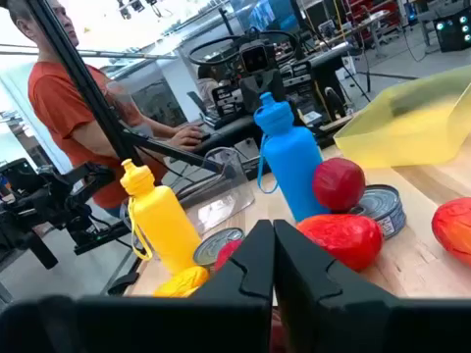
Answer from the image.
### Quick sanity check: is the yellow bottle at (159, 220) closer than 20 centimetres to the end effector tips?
No

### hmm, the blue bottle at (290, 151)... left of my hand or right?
I'm going with right.

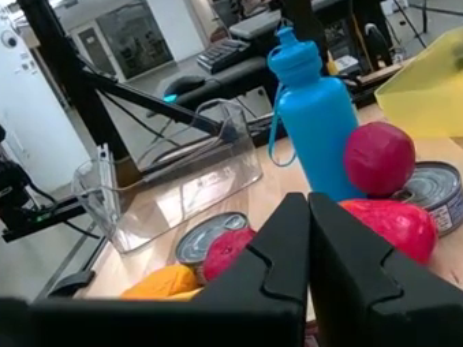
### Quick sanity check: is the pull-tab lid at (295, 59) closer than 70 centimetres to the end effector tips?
Yes

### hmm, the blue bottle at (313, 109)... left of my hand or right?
I'm going with right.

